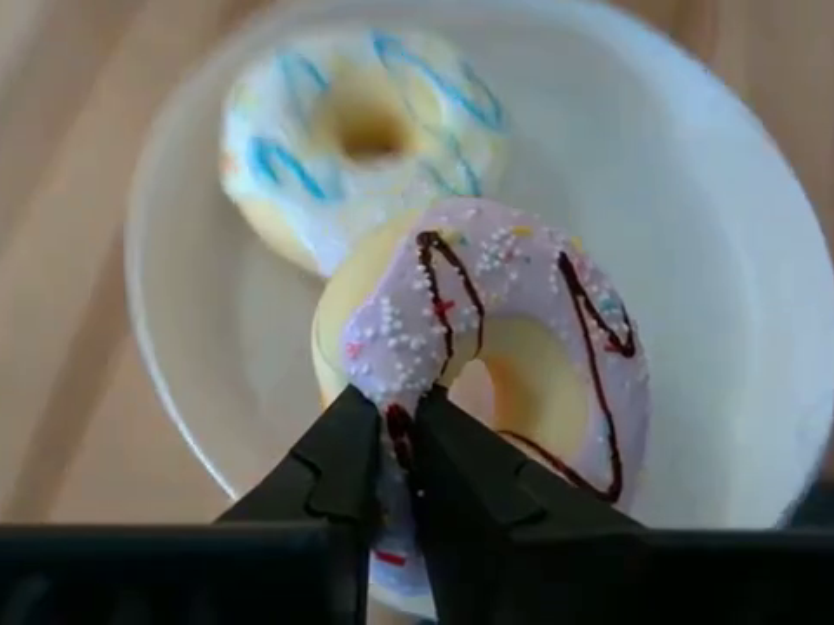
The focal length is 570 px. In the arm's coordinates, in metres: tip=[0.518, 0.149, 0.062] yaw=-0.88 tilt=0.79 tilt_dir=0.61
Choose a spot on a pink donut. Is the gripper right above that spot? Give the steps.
Pink donut: pixel (499, 356)
Spot straight below the gripper: (376, 459)
Error right in the picture ≈ 0.021 m
Error up in the picture ≈ 0.013 m
Picture right, in the arm's axes = (cos(yaw), sin(yaw)) = (cos(-0.88), sin(-0.88)) = (0.637, -0.771)
Picture up, in the arm's axes = (-sin(yaw), cos(yaw)) = (0.771, 0.637)
Move = error right × picture right + error up × picture up = 0.021 × (0.637, -0.771) + 0.013 × (0.771, 0.637) = (0.023, -0.008) m
Goal = tip + move = (0.518, 0.149) + (0.023, -0.008) = (0.541, 0.141) m
Distance to move = √(0.023² + (-0.008)²) = 0.024 m
Lined up (within 0.02 m)? 0.024 ≥ 0.02, so no
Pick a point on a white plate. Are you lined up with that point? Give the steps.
White plate: pixel (730, 243)
Spot straight below the gripper: (376, 459)
Error right in the picture ≈ 0.114 m
Error up in the picture ≈ 0.067 m
Picture right, in the arm's axes = (cos(yaw), sin(yaw)) = (cos(-0.88), sin(-0.88)) = (0.637, -0.771)
Picture up, in the arm's axes = (-sin(yaw), cos(yaw)) = (0.771, 0.637)
Move = error right × picture right + error up × picture up = 0.114 × (0.637, -0.771) + 0.067 × (0.771, 0.637) = (0.124, -0.045) m
Goal = tip + move = (0.518, 0.149) + (0.124, -0.045) = (0.642, 0.104) m
Distance to move = √(0.124² + (-0.045)²) = 0.132 m
Lined up (within 0.02 m)? 0.132 ≥ 0.02, so no
